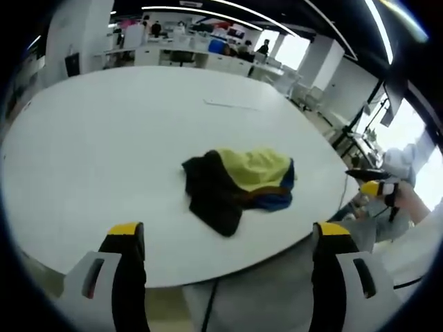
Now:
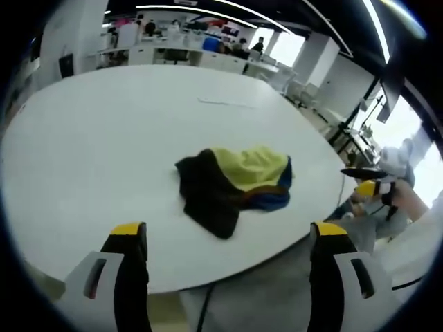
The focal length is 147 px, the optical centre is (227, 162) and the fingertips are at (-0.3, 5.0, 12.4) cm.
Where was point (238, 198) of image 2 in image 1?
[241, 197]
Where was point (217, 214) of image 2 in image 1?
[221, 212]
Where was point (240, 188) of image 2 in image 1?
[244, 188]
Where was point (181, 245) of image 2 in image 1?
[184, 241]
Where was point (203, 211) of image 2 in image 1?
[207, 209]
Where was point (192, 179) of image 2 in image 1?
[197, 178]
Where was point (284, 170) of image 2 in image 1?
[287, 172]
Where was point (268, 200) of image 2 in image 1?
[271, 200]
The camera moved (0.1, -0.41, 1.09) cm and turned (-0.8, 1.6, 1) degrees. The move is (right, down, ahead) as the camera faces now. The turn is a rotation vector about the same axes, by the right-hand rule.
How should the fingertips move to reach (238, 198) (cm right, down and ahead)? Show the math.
Same point in image 1: (241, 197)
Lens distortion: small
Corrected for the turn = (241, 197) rotated by (0.8, -1.6, -1) degrees = (237, 195)
Disparity in y = 195 - 198 = -3 px, too small to triangulate
Estimated depth ~ 29.6 cm
Right of the camera ~ 2.2 cm
Down from the camera ~ 7.4 cm
From the fingertips = (right, down, depth) - fingertips = (2.2, 7.4, 29.6) - (-0.3, 5.0, 12.4) = (2.5, 2.4, 17.2) cm
If I closed now, would that point be between the fingertips? no
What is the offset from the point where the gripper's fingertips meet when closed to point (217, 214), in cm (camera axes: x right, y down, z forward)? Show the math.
Same point in image 1: (221, 212)
Lens distortion: small
Corrected for the turn = (221, 212) rotated by (0.8, -1.6, -1) degrees = (218, 210)
Disparity in y = 210 - 214 = -4 px, too small to triangulate
Estimated depth ~ 26.6 cm
Right of the camera ~ -1.9 cm
Down from the camera ~ 9.8 cm
From the fingertips = (right, down, depth) - fingertips = (-1.9, 9.8, 26.6) - (-0.3, 5.0, 12.4) = (-1.6, 4.8, 14.2) cm
If I closed now, would that point be between the fingertips? no
